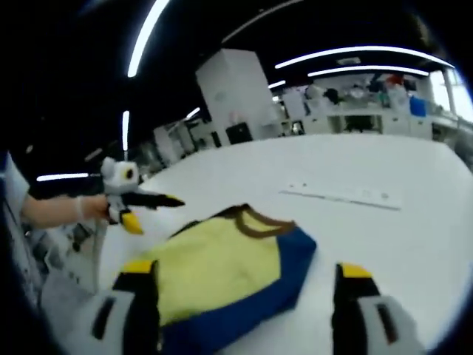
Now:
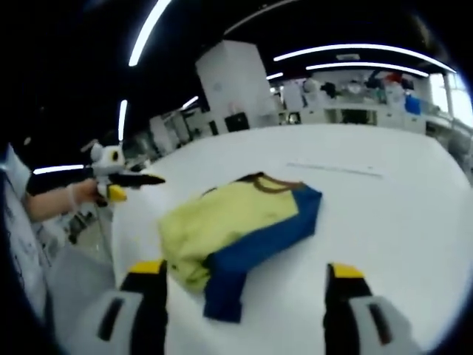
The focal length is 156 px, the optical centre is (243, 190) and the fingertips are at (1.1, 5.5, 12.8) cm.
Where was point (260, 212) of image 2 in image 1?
[240, 267]
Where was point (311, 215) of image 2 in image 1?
[299, 278]
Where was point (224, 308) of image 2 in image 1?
out of view
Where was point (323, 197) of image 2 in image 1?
[318, 246]
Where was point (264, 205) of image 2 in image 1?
[245, 257]
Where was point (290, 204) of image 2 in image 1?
[275, 259]
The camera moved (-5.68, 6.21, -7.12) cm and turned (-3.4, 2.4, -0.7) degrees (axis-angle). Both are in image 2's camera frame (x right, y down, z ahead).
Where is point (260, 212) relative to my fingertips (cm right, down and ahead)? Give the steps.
Match in image 1: (240, 267)
Lens distortion: too large to triangulate
Depth by eye ≈ 30.0 cm
Right of the camera ≈ 3.4 cm
Down from the camera ≈ 4.4 cm
Offset = (right, down, depth) - fingertips = (3.4, 4.4, 30.0) - (1.1, 5.5, 12.8) = (2.3, -1.1, 17.2) cm
If I closed now, would that point be between the fingertips? no
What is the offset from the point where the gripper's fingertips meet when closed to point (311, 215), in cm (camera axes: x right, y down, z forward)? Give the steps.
Match in image 1: (299, 278)
Lens distortion: too large to triangulate
Depth by eye ≈ 22.9 cm
Right of the camera ≈ 10.9 cm
Down from the camera ≈ 4.1 cm
Offset = (right, down, depth) - fingertips = (10.9, 4.1, 22.9) - (1.1, 5.5, 12.8) = (9.8, -1.4, 10.1) cm
If I closed now, would that point be between the fingertips? no
